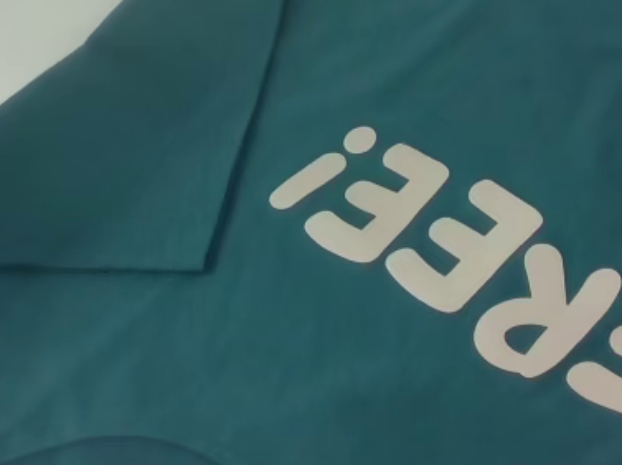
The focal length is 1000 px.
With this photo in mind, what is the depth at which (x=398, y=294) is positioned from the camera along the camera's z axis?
13.17 inches

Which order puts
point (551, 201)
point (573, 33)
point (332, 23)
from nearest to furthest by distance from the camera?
point (551, 201)
point (573, 33)
point (332, 23)

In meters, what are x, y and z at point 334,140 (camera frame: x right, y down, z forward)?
(0.009, -0.035, 0.385)

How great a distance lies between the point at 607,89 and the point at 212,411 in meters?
0.179

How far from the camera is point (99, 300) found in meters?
0.372

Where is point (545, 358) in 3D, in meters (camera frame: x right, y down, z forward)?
(0.070, 0.038, 0.305)

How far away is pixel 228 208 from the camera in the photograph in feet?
1.249

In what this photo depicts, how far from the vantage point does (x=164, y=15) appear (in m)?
0.451

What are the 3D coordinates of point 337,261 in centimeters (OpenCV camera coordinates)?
(0.9, 1.0, 35.0)

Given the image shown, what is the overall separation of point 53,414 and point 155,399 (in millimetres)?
38

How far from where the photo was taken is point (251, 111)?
1.334 feet

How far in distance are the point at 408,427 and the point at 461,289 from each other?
50mm

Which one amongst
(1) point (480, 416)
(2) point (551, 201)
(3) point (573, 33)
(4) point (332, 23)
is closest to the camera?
(1) point (480, 416)

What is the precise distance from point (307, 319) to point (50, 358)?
0.317 ft

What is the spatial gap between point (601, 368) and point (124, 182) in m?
0.202

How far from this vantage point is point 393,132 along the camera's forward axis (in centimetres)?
37.9

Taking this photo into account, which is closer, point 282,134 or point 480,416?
point 480,416

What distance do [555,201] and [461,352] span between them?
63 millimetres

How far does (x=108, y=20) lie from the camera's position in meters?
0.461

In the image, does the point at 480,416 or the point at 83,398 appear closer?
the point at 480,416

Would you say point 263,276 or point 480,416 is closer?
point 480,416

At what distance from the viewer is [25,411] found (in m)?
0.352

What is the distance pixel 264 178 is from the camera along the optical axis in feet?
1.259
